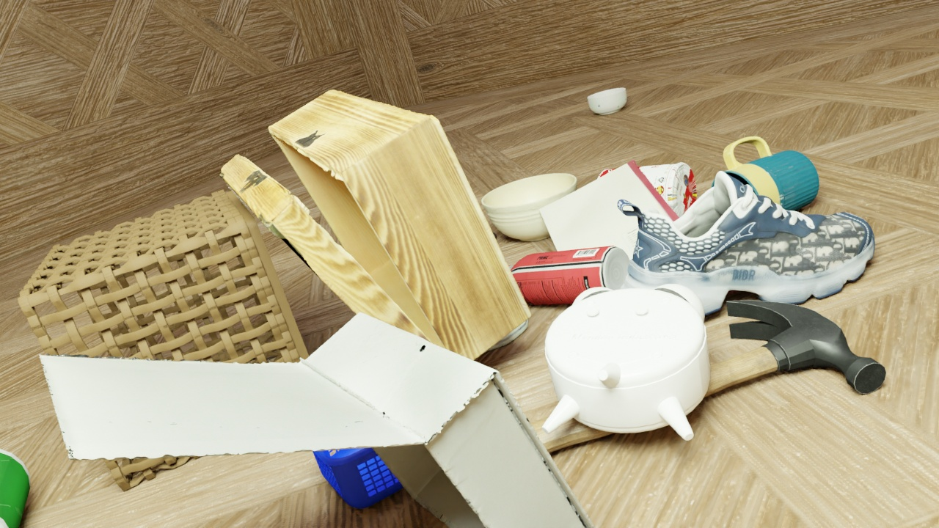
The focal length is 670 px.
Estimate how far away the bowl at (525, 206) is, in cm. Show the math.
Endpoints: (481, 204), (577, 180)
Real size: about 15.4 cm
Size in the image = sqrt((577 - 481)^2 + (204 - 180)^2) = 99 px
Distance = focal length * real size / size in the image = 670 * 15.4 / 99 = 104.2 cm
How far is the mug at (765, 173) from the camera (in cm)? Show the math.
Endpoints: (727, 145), (816, 196)
Real size: about 13.1 cm
Size in the image = sqrt((816 - 727)^2 + (196 - 145)^2) = 103 px
Distance = focal length * real size / size in the image = 670 * 13.1 / 103 = 85.2 cm
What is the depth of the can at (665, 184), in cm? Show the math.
Endpoints: (641, 166), (682, 213)
Real size: about 9.0 cm
Size in the image = sqrt((682 - 641)^2 + (213 - 166)^2) = 62 px
Distance = focal length * real size / size in the image = 670 * 9.0 / 62 = 97.3 cm
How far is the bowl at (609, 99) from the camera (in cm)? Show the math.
Endpoints: (588, 105), (627, 96)
Real size: about 10.9 cm
Size in the image = sqrt((627 - 588)^2 + (105 - 96)^2) = 40 px
Distance = focal length * real size / size in the image = 670 * 10.9 / 40 = 182.6 cm
